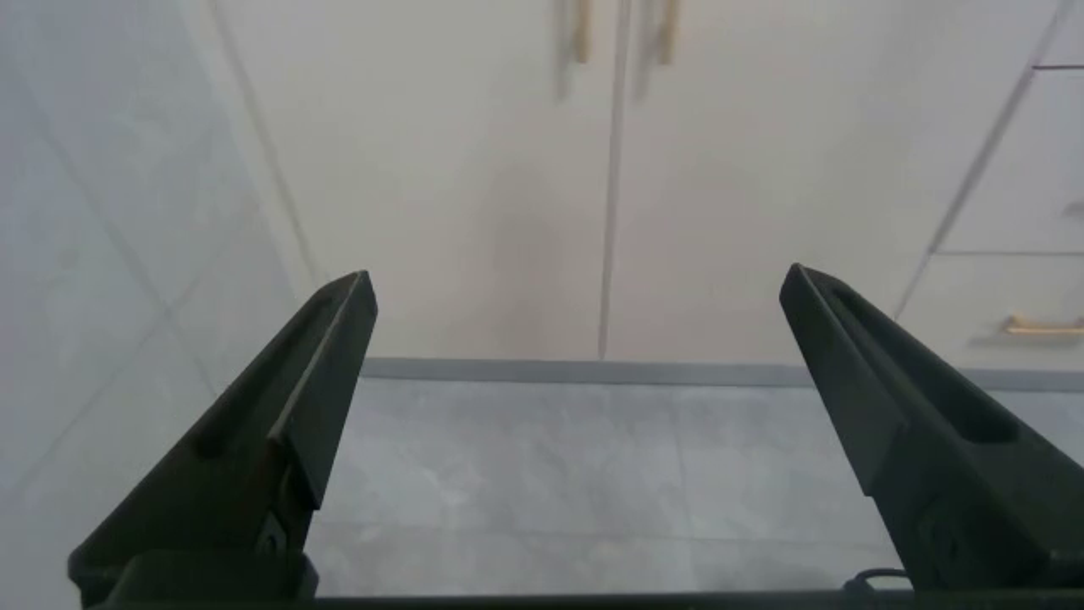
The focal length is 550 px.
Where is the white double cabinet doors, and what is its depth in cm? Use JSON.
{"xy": [459, 187], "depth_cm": 64.5}
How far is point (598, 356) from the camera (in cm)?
83.1
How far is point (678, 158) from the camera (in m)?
0.60
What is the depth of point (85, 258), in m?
0.43
